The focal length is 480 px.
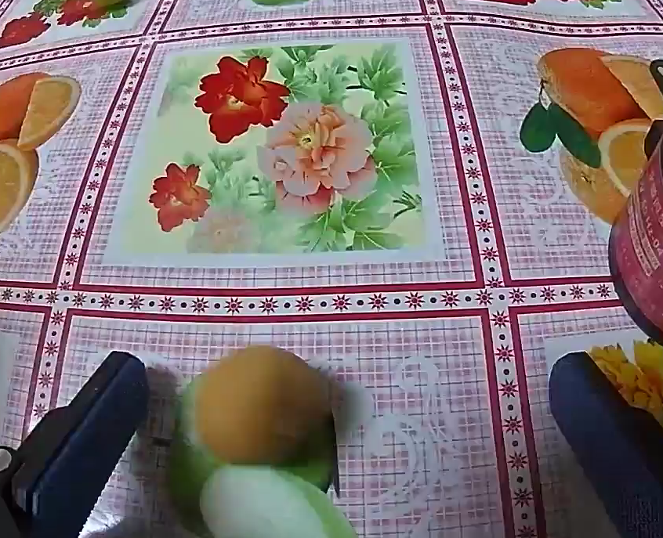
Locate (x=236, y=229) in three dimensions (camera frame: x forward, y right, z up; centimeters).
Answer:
(13.6, -2.7, 1.1)

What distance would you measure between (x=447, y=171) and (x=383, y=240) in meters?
0.032

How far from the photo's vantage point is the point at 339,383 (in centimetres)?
11.5

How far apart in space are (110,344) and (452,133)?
0.122 metres

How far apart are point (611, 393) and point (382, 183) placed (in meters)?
0.088

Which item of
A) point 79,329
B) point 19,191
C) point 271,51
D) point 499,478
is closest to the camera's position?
point 499,478

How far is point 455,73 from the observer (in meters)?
0.162

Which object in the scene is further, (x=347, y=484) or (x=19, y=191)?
(x=19, y=191)

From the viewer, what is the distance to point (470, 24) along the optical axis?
17.5 centimetres

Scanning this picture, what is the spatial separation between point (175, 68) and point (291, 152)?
0.222ft

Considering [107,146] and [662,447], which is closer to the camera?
[662,447]

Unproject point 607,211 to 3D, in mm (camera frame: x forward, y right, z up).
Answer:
(135, 87, 16)

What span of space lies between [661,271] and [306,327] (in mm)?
90

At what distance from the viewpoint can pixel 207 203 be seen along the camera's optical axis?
0.141m

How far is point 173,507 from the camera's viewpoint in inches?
3.90

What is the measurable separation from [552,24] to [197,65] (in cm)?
15.1

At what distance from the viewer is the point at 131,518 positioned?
0.097 m

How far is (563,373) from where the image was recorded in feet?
0.329

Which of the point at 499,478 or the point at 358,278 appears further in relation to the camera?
the point at 358,278

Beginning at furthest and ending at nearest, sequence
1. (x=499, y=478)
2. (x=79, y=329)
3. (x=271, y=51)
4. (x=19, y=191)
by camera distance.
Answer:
(x=271, y=51)
(x=19, y=191)
(x=79, y=329)
(x=499, y=478)

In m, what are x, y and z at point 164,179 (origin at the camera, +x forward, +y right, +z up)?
(0.146, -0.053, 0.028)

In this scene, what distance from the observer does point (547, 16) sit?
17.7 cm

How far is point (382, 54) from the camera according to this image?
168 mm
